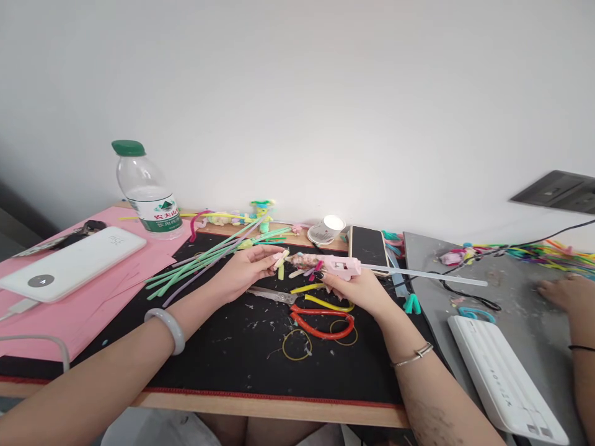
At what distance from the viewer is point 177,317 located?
22.7cm

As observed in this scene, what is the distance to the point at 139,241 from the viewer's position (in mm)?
338

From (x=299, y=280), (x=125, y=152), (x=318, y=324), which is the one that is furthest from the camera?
(x=299, y=280)

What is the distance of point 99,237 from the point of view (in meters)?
0.312

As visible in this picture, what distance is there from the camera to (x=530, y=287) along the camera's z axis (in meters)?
0.429

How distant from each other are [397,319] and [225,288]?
233 millimetres

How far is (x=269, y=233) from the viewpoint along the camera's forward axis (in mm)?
448

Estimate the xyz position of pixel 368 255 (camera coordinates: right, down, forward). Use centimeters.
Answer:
(14.7, 8.9, 40.4)

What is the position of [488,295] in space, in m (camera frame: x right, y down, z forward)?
(0.380, 0.192, 0.394)

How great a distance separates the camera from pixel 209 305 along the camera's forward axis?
0.806 feet

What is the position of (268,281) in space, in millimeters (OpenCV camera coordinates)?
(-50, 137, 343)

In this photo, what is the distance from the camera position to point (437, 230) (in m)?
0.541

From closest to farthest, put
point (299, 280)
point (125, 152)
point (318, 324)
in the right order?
point (125, 152)
point (318, 324)
point (299, 280)

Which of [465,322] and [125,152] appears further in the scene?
[465,322]

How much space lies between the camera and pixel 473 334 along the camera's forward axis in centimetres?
29.6

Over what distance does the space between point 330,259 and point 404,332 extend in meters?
0.149

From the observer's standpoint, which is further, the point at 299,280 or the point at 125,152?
the point at 299,280

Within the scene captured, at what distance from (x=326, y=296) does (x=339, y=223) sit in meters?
0.189

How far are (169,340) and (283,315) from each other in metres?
0.148

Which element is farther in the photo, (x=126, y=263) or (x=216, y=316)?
(x=126, y=263)

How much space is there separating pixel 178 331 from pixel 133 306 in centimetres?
11.3

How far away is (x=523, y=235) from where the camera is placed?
19.73 inches

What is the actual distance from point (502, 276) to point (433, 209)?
306 millimetres
